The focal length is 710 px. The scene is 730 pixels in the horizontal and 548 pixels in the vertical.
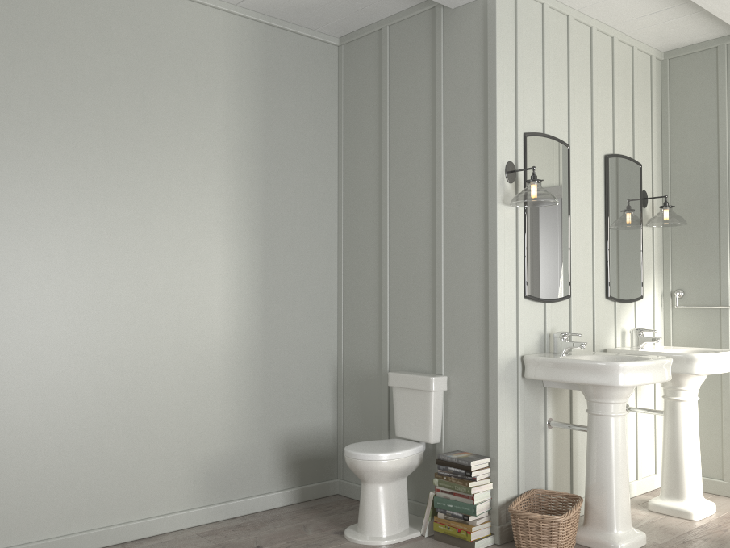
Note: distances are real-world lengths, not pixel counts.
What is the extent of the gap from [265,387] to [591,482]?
5.74 ft

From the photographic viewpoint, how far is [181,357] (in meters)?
3.60

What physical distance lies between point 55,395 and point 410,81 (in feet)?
8.01

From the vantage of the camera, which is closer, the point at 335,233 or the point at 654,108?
the point at 335,233

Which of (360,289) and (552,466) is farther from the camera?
(360,289)

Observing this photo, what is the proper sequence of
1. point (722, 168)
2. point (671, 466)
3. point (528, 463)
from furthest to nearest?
point (722, 168) > point (671, 466) > point (528, 463)

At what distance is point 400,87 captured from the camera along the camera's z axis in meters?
4.01

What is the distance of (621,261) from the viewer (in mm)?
4300

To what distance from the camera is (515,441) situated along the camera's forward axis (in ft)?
11.7

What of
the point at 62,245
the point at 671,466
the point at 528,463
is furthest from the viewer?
the point at 671,466

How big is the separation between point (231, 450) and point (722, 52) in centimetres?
376

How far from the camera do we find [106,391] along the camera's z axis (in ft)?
10.9

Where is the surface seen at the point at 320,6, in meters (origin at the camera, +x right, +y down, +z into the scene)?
(-0.24, -1.47, 3.92)

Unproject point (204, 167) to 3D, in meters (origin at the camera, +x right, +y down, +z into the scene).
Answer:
(-0.85, -0.56, 3.73)

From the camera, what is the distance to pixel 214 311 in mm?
3746

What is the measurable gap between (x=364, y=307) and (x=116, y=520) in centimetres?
175

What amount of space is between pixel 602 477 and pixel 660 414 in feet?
3.00

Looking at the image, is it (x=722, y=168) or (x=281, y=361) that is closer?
(x=281, y=361)

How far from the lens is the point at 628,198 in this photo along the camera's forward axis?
4.38 metres

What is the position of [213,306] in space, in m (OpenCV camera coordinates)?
(-0.80, 0.17, 3.74)

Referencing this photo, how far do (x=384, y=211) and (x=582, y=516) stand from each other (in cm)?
199

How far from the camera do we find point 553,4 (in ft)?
12.7

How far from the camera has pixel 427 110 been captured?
12.7 ft
